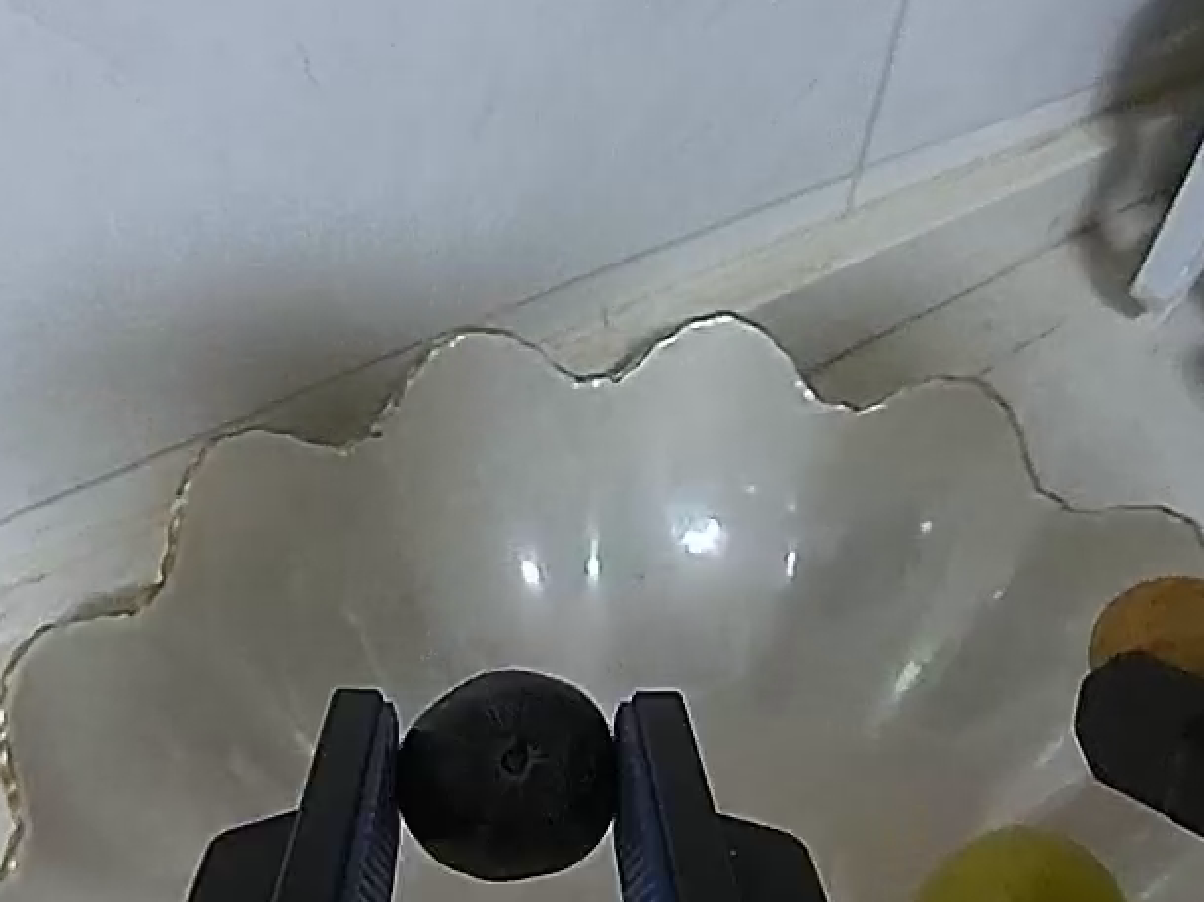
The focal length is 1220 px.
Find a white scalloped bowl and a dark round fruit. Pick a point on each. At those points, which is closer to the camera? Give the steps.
White scalloped bowl: pixel (863, 595), depth ≈ 28.6 cm
Dark round fruit: pixel (512, 764), depth ≈ 11.5 cm
Depths: 11.5 < 28.6
Closer to the camera: dark round fruit
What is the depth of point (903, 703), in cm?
28.0
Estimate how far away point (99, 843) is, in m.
0.215
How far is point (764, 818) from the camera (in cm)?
26.8
